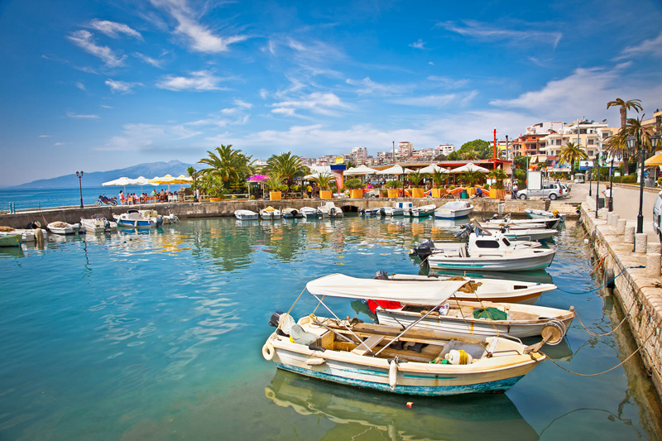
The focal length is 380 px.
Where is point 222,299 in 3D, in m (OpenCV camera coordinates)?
(-3.97, 2.90, 13.88)

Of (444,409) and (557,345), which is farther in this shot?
(557,345)

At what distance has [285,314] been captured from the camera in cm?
930

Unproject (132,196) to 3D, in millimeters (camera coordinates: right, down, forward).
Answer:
(-24027, -2909, 46156)

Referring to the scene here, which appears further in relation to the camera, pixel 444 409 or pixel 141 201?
pixel 141 201

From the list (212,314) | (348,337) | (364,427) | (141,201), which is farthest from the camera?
(141,201)

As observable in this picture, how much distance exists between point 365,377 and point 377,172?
42.7m

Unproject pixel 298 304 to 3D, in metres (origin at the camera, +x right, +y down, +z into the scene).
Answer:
(-1.12, 2.86, 13.01)

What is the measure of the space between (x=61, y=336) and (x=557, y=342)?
1312 centimetres

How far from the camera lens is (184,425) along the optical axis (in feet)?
22.7

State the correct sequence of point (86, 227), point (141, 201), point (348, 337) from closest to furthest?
point (348, 337) → point (86, 227) → point (141, 201)

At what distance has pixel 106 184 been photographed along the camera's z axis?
4178 centimetres

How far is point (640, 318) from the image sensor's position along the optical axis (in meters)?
8.70

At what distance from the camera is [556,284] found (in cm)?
1490

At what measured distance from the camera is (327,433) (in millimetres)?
6660

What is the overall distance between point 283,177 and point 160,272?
104 feet

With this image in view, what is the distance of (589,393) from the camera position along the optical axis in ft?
24.9

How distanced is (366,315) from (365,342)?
13.6ft

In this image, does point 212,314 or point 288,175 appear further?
point 288,175

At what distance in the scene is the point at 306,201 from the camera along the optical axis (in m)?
44.2

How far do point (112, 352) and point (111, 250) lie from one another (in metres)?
17.3

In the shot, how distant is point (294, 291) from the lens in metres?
14.5

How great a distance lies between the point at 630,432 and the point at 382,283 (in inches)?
193
